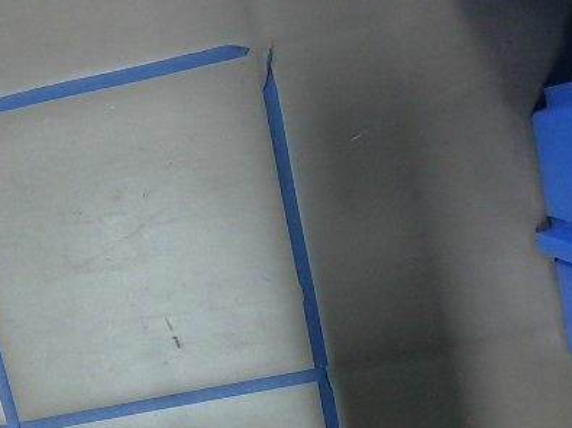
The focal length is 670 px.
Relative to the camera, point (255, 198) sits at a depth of 0.477 m.
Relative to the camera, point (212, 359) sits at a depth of 0.487 m.
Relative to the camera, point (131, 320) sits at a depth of 0.483 m.
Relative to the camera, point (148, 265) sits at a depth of 0.480 m.
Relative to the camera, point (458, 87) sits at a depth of 0.472 m.
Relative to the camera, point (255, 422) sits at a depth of 0.493 m.
